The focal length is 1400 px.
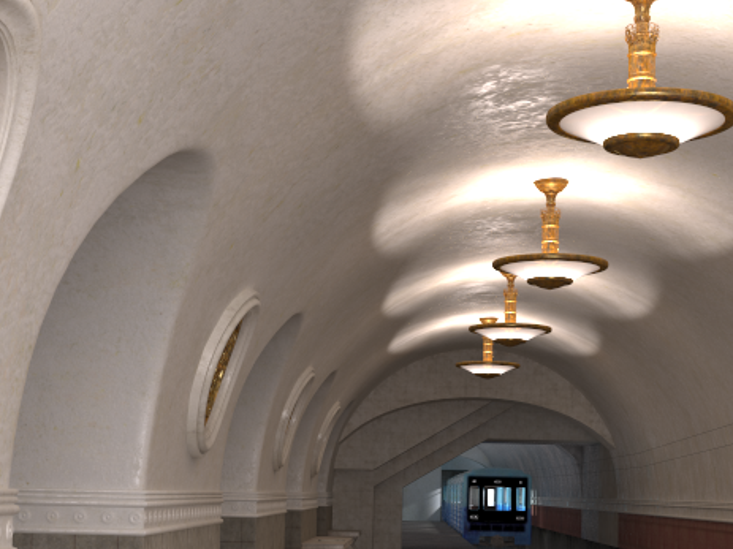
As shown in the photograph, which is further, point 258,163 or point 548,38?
point 548,38

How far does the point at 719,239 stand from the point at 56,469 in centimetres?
698

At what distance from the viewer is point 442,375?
26579 millimetres

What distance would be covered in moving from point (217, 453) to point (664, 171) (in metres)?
4.27

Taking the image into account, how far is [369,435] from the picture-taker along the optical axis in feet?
89.7

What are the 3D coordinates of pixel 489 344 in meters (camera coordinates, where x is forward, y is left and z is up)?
(21.86, -1.92, -1.09)

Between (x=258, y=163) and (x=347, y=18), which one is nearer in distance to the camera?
(x=347, y=18)

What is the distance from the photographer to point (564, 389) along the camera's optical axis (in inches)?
1042

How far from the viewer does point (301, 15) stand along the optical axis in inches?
250

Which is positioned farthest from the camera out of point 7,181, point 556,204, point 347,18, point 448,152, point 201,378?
point 556,204

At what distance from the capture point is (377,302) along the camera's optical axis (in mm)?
16371

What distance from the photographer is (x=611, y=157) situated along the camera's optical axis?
37.7ft

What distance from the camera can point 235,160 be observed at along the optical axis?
7308 millimetres

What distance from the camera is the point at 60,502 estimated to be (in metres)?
7.96

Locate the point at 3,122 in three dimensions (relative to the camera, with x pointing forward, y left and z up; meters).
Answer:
(4.21, 1.08, 0.45)

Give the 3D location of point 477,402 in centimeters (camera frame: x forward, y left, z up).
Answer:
(2738, -217, -251)

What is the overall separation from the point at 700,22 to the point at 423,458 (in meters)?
20.9

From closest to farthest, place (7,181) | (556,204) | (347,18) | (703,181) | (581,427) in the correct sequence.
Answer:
(7,181) < (347,18) < (703,181) < (556,204) < (581,427)

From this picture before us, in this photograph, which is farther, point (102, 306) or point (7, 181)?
point (102, 306)

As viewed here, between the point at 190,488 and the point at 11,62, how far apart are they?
19.8ft

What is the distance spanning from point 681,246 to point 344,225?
4072 millimetres

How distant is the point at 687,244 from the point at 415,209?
2868 millimetres

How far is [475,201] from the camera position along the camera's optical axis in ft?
42.4
